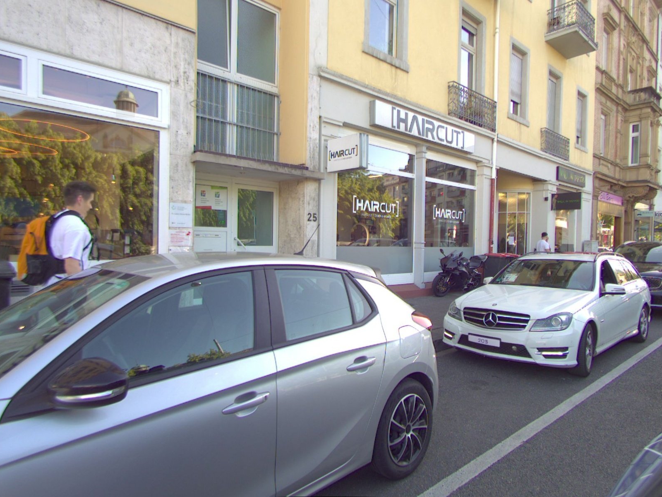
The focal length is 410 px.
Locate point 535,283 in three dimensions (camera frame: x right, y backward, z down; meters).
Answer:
(2.84, -5.76, 0.46)

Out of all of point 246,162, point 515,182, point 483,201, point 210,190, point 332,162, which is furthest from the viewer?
point 515,182

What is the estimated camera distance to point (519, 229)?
17.3 m

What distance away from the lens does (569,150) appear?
16056mm

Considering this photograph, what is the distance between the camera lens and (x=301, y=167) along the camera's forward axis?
7341 millimetres

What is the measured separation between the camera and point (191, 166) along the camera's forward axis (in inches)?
244

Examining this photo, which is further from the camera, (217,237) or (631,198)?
(631,198)

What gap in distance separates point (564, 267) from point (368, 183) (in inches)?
371

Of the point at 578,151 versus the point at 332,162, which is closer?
the point at 332,162

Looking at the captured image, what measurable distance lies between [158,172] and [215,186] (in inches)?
60.0

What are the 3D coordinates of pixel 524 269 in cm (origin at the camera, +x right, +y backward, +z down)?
(335, -719, 35)

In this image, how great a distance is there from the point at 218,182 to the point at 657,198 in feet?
95.0

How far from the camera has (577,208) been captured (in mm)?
17775

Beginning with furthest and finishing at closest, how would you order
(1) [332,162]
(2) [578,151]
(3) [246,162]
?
1. (2) [578,151]
2. (1) [332,162]
3. (3) [246,162]

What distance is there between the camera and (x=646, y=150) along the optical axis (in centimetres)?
2071

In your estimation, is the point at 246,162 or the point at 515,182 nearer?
the point at 246,162

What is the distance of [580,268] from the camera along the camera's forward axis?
6355mm

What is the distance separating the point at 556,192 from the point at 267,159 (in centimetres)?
1207

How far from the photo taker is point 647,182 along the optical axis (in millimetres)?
20669

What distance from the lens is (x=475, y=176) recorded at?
12243mm

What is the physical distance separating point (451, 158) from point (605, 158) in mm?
12197

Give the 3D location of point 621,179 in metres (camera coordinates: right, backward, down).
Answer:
(14.14, -20.13, -3.25)

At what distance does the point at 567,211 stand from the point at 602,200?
7.08 ft
